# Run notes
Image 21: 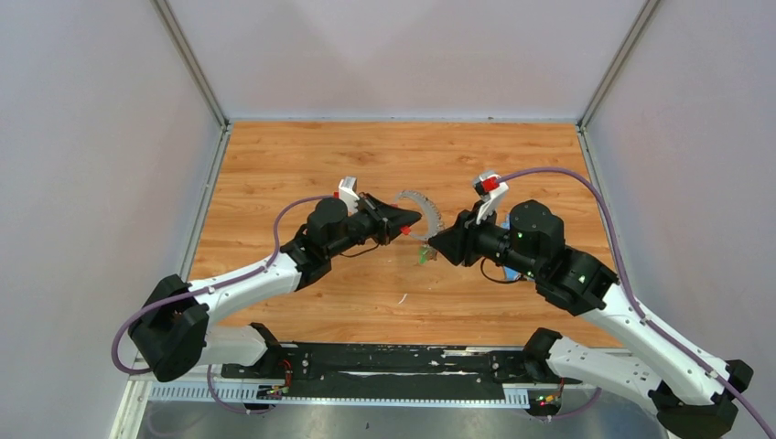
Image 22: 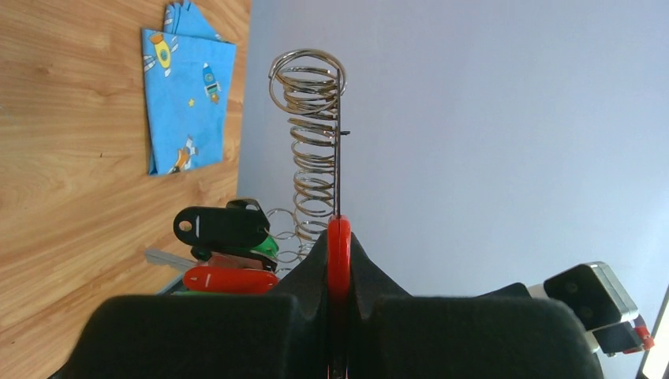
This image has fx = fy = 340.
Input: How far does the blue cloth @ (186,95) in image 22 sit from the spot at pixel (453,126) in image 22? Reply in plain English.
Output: Measured point to point, the spot at pixel (453,126) in image 22 and the blue cloth @ (186,95) in image 22 are 49.7 cm apart.
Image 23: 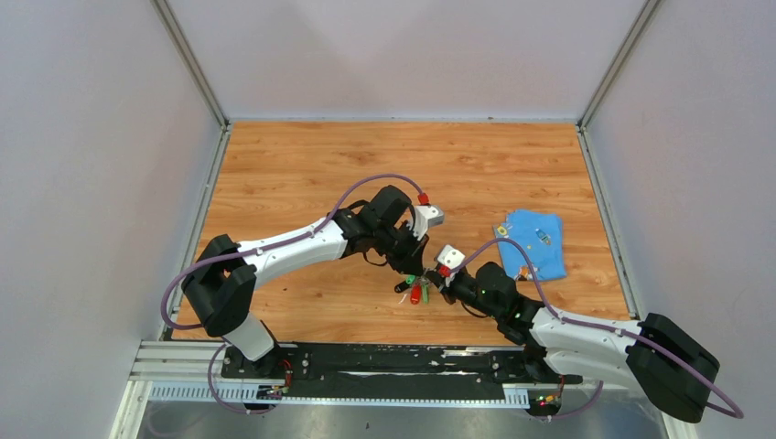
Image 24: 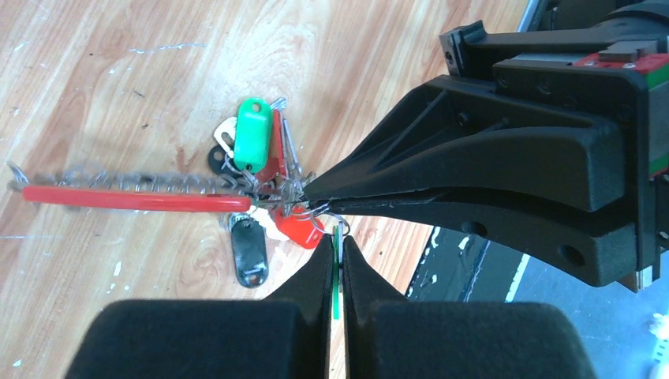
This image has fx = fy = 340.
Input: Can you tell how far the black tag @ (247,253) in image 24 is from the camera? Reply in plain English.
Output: The distance from the camera to the black tag @ (247,253) in image 24 comes out to 23.2 cm.
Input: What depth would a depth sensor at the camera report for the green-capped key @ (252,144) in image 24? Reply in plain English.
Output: The estimated depth of the green-capped key @ (252,144) in image 24 from the camera is 21.8 cm.
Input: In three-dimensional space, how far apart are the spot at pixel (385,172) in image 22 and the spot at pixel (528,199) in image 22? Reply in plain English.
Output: A string stretched from the spot at pixel (385,172) in image 22 to the spot at pixel (528,199) in image 22 would measure 30.3 cm.
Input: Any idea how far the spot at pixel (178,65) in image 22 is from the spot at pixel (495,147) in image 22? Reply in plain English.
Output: The vector from the spot at pixel (178,65) in image 22 to the spot at pixel (495,147) in image 22 has a length of 58.5 cm.
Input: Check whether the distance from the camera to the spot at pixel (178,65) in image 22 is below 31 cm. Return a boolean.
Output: false
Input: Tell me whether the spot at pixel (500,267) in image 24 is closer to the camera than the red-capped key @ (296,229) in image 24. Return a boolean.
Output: false
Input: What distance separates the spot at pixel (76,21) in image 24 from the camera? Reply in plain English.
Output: The spot at pixel (76,21) in image 24 has a depth from the camera of 18.2 cm.
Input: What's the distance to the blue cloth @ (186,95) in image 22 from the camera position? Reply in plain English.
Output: The blue cloth @ (186,95) in image 22 lies at roughly 42.7 cm from the camera.
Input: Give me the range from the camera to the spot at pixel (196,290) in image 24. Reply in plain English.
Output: The spot at pixel (196,290) in image 24 lies at roughly 22.6 cm from the camera.
